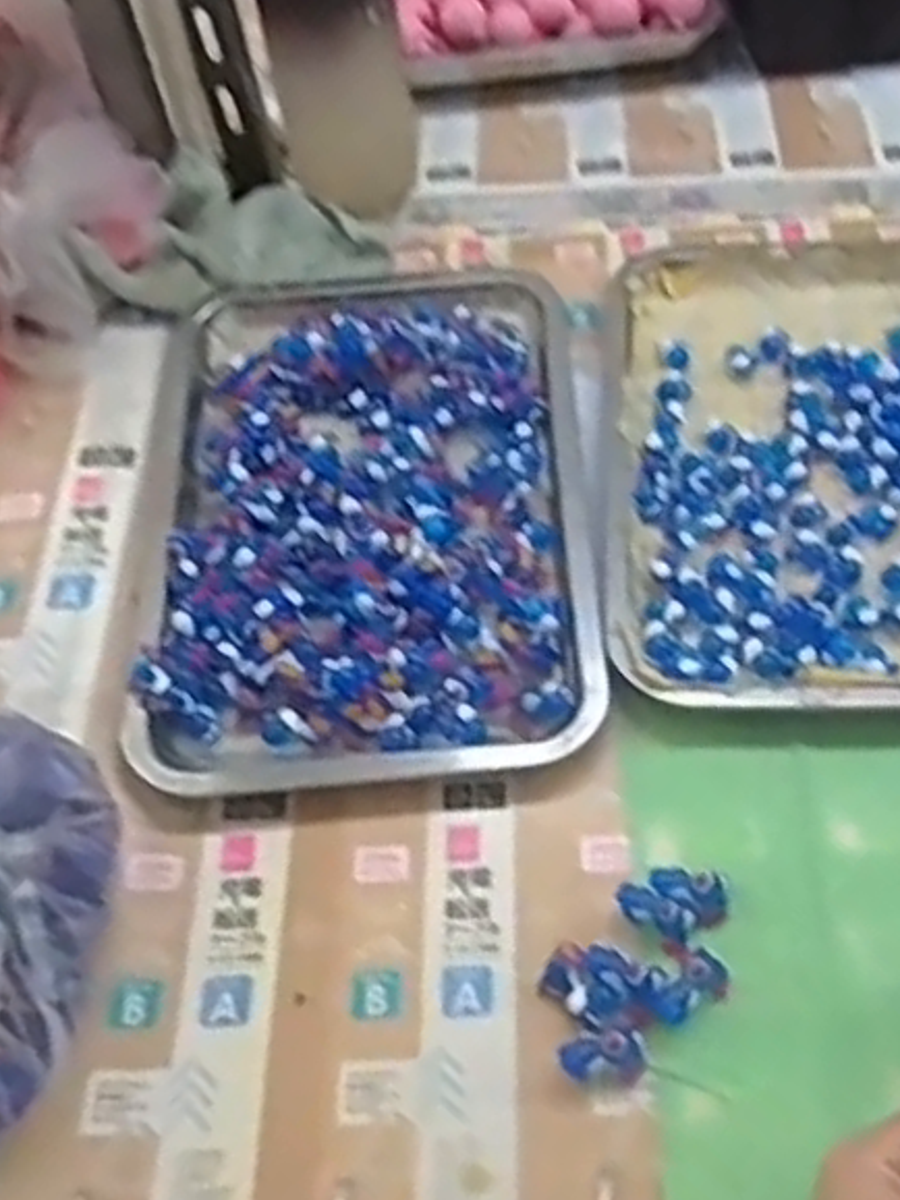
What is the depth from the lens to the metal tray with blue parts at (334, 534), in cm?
62.2
